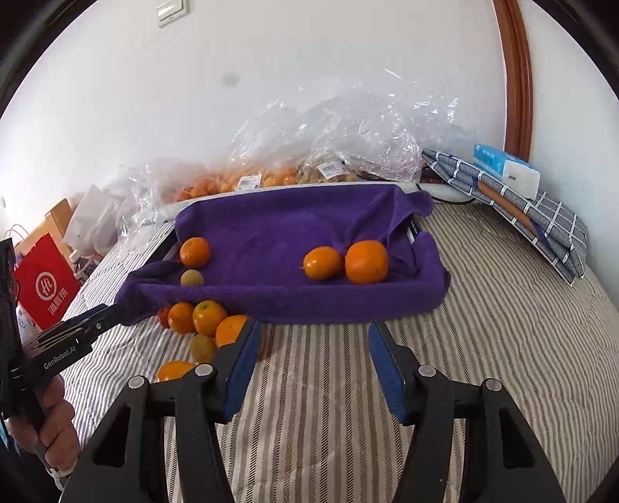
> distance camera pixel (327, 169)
~39.1 cm
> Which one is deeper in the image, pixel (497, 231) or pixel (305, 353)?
pixel (497, 231)
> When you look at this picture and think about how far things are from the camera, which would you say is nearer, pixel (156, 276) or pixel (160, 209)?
pixel (156, 276)
